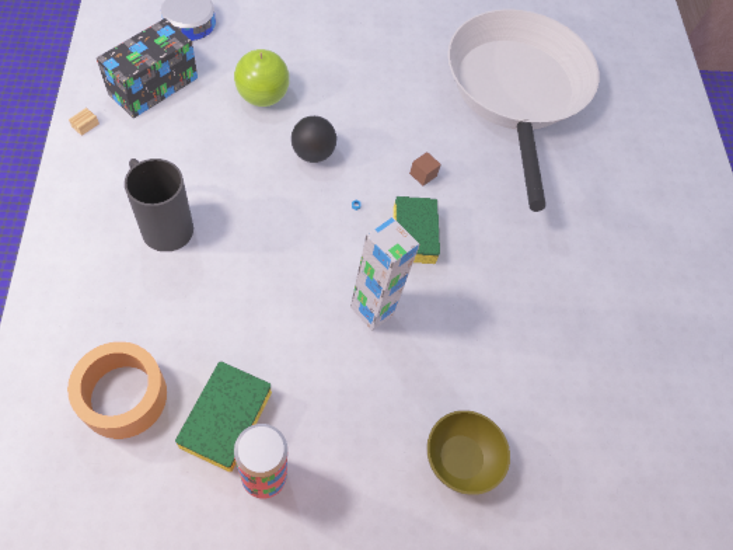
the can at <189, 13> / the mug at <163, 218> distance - 42.0 centimetres
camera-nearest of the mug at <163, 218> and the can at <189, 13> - the mug
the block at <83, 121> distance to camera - 93.8 centimetres
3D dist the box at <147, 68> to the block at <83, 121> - 12.4 centimetres
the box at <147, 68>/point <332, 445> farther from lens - the box at <147, 68>
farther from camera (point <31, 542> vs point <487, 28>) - point <487, 28>
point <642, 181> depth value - 102.7 centimetres
